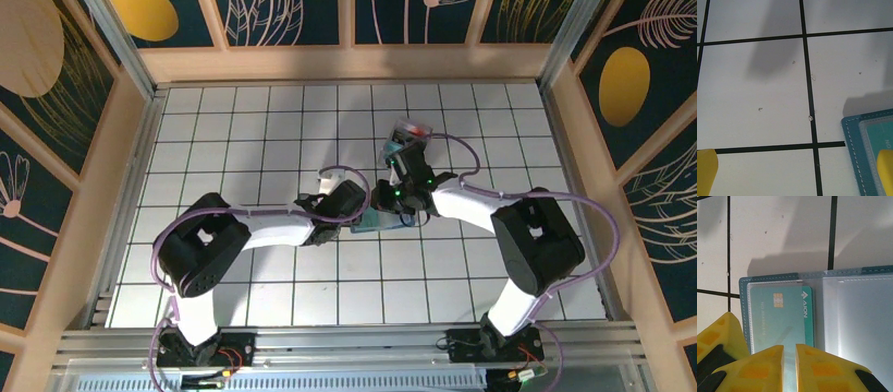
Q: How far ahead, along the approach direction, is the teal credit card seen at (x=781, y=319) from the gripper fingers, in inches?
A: 1.7
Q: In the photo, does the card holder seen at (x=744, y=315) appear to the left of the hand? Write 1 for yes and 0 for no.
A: 1
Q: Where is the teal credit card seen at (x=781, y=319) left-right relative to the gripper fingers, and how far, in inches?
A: left by 0.2
